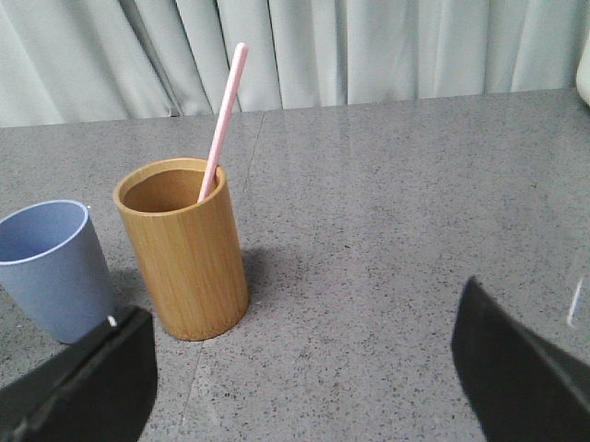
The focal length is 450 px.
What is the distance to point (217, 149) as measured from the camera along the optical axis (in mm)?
342

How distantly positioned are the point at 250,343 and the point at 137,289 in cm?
13.5

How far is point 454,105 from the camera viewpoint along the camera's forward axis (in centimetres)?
70.6

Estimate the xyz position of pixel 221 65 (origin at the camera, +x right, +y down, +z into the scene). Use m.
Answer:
(-0.111, -0.230, 0.723)

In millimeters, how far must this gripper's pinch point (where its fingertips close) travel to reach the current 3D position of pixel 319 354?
253

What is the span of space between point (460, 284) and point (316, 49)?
457mm

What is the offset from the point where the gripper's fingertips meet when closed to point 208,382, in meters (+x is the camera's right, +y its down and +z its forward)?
(-0.066, 0.098, 0.229)

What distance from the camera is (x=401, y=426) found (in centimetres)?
30.4

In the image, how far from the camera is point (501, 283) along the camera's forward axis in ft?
1.31

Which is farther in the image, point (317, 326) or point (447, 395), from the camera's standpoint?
point (317, 326)

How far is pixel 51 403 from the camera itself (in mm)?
73

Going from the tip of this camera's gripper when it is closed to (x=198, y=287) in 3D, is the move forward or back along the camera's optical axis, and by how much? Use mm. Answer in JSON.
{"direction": "forward", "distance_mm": 229}

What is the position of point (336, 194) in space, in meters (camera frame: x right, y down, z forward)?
(0.052, -0.019, 0.536)

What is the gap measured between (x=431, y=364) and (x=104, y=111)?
0.68m

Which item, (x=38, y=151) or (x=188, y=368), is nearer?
(x=188, y=368)

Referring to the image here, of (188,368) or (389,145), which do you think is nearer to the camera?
(188,368)

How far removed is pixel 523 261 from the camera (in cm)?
41.8

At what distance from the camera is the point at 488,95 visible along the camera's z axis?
723 mm

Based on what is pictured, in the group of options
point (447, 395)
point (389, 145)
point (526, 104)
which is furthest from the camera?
point (526, 104)

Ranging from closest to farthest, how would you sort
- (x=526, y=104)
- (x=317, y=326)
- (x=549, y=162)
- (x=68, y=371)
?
(x=68, y=371), (x=317, y=326), (x=549, y=162), (x=526, y=104)

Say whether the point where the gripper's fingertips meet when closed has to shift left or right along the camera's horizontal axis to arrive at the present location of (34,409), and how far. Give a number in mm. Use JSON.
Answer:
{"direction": "left", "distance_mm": 43}

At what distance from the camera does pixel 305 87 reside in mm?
736

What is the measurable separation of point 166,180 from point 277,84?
1.363 feet

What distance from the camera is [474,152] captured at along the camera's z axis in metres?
0.58

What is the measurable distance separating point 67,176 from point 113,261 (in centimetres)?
23.1

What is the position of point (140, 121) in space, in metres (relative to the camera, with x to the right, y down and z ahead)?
(-0.257, -0.152, 0.774)

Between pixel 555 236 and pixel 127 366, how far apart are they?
448 mm
